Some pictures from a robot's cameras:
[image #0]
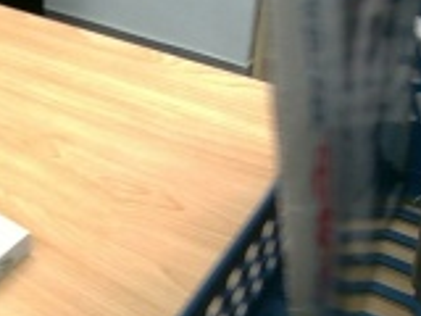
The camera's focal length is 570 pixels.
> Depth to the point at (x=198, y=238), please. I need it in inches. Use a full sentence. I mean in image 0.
The point at (x=198, y=238) lies at roughly 13.3 inches from the camera.
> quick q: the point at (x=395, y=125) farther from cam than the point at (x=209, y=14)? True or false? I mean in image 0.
False
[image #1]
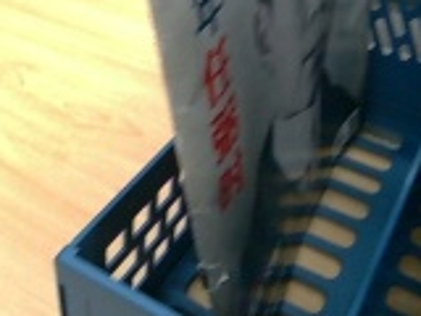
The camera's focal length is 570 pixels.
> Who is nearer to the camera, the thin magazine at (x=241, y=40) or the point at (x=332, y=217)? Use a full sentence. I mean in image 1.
Between the thin magazine at (x=241, y=40) and the point at (x=332, y=217), the one more in the foreground is the thin magazine at (x=241, y=40).
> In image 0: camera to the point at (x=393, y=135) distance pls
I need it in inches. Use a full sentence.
Relative to the camera, the point at (x=393, y=135) sits at a depth of 12.2 inches.
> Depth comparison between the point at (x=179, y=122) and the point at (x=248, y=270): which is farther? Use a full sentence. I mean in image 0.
Between the point at (x=179, y=122) and the point at (x=248, y=270), the greater distance from the camera belongs to the point at (x=179, y=122).
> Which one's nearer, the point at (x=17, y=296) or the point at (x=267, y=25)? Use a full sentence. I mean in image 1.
In the depth comparison of the point at (x=17, y=296) and the point at (x=267, y=25), the closer one is the point at (x=267, y=25).
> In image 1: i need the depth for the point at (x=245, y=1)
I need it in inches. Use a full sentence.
Seen from the camera, the point at (x=245, y=1) lies at a depth of 7.0 inches.
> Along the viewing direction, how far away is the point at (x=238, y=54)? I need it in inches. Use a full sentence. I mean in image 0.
The distance from the camera to the point at (x=238, y=54) is 66.7 inches.
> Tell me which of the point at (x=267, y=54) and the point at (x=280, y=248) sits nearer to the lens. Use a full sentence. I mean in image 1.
Of the two, the point at (x=267, y=54) and the point at (x=280, y=248), the one nearest the camera is the point at (x=267, y=54).
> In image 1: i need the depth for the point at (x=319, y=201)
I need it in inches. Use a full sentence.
The camera sees the point at (x=319, y=201) at a depth of 12.8 inches.
